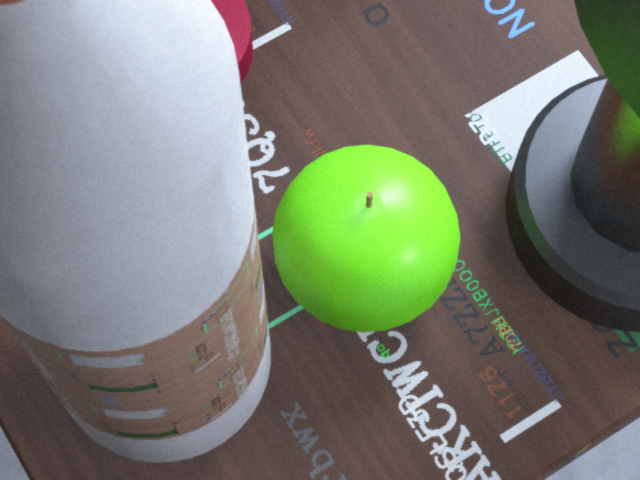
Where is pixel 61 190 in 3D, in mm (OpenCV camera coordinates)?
(-58, -11, 294)

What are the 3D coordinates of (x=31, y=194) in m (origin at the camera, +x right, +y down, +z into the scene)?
(-0.065, -0.010, 0.294)

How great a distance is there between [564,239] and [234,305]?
6.68 inches

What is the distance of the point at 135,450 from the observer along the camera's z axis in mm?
504

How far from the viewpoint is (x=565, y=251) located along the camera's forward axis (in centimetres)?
51.8

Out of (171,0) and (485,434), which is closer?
(171,0)

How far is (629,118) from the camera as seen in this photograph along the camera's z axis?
444 millimetres

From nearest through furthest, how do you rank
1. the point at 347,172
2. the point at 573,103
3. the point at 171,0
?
1. the point at 171,0
2. the point at 347,172
3. the point at 573,103

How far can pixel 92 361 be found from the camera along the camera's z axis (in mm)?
388

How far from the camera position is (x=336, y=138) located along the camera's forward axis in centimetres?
57.5

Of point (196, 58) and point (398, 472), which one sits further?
point (398, 472)

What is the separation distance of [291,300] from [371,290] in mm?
66

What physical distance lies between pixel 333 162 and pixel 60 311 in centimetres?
18.1

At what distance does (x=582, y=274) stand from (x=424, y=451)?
94mm

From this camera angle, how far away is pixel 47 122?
0.282m

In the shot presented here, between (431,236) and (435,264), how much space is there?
0.011 m

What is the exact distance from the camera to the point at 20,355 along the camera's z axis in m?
0.538

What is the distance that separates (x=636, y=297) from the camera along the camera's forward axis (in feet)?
1.677

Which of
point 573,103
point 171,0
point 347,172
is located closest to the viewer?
point 171,0

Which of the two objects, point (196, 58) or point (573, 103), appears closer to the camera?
point (196, 58)

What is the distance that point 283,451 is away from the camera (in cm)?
52.4

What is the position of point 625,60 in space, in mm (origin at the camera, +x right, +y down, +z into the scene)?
(93, -54, 397)

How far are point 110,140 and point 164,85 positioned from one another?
0.058 ft
